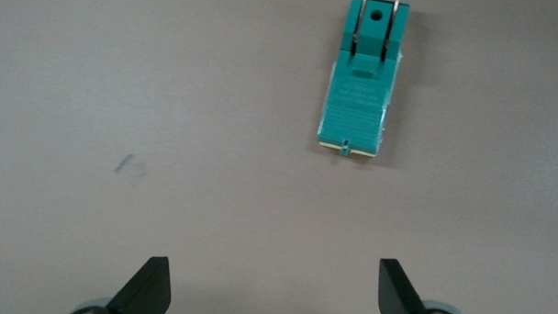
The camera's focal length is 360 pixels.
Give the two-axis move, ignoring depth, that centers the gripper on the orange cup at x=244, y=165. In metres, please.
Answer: I can't find the orange cup in this picture.
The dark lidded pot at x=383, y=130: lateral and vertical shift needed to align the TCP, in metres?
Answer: I can't answer that: there isn't a dark lidded pot in the photo.
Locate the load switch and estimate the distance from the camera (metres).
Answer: x=362, y=76, 0.255 meters
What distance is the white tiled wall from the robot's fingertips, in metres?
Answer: I can't tell, because I don't see any white tiled wall.
